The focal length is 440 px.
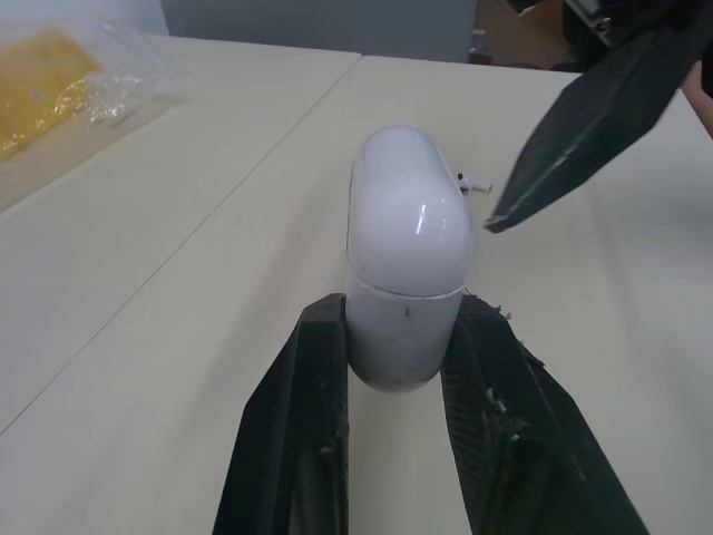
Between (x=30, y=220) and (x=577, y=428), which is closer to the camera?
(x=577, y=428)

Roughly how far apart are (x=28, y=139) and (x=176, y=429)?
0.329 m

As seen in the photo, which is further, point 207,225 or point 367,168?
point 207,225

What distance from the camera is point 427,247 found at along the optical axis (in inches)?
2.65

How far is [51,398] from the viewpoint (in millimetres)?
193

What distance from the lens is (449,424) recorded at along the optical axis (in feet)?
0.249

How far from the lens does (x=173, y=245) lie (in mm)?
273

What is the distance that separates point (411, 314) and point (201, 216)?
0.846ft

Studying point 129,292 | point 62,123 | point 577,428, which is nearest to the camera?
point 577,428

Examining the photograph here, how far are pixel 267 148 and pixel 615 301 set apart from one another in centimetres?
28.1

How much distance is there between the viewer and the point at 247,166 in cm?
35.0

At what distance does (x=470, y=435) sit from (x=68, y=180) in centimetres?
38.0

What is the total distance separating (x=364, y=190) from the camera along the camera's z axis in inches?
2.98

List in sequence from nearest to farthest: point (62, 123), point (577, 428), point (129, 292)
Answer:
point (577, 428), point (129, 292), point (62, 123)

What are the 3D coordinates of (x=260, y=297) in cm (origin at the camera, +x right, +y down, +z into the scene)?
(-5.3, 1.6, 23.9)

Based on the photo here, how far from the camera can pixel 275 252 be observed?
26.7cm

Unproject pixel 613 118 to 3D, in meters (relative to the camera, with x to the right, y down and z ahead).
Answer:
(0.053, -0.031, 0.090)

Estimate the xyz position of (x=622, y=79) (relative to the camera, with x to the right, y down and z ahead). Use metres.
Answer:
(0.057, -0.040, 0.093)

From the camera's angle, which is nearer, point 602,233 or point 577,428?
point 577,428

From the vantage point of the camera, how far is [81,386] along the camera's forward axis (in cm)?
19.8

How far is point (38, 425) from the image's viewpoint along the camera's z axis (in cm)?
18.3

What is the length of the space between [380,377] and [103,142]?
1.319ft

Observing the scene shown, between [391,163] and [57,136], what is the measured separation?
16.33 inches
